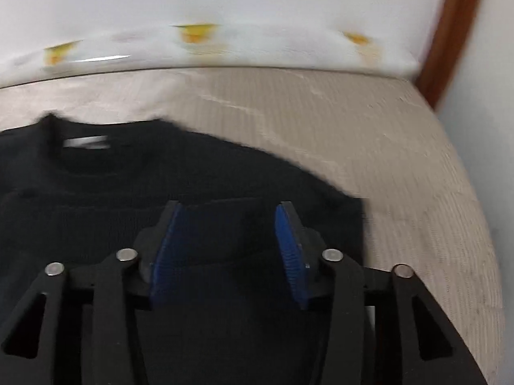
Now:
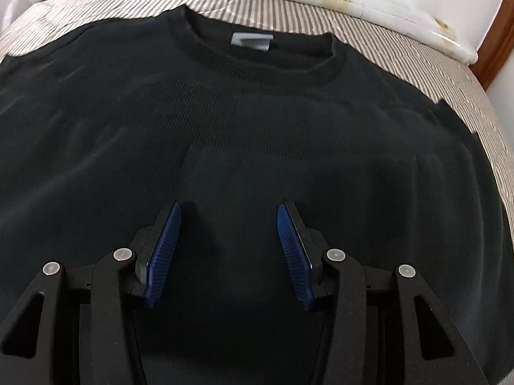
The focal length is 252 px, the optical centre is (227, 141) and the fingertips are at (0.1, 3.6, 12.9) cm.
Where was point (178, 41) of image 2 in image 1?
[39, 153]
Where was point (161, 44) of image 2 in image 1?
[32, 156]
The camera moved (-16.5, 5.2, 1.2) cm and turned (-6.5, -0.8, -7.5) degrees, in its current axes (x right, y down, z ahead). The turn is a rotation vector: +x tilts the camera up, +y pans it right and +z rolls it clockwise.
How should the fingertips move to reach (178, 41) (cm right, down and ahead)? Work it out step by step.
In image 1: (39, 153)
Lens distortion: too large to triangulate
Estimated depth: about 21.1 cm
Right of the camera: about -4.4 cm
Down from the camera: about -9.0 cm
Offset = (right, down, depth) - fingertips = (-4.4, -9.0, 21.1) - (0.1, 3.6, 12.9) = (-4.5, -12.6, 8.2) cm
Between the fingers? no
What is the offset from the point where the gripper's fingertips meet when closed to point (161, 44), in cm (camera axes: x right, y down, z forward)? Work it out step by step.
In image 1: (32, 156)
Lens distortion: too large to triangulate
Estimated depth: about 21.1 cm
Right of the camera: about -6.0 cm
Down from the camera: about -8.8 cm
Offset = (right, down, depth) - fingertips = (-6.0, -8.8, 21.1) - (0.1, 3.6, 12.9) = (-6.1, -12.4, 8.2) cm
Between the fingers? no
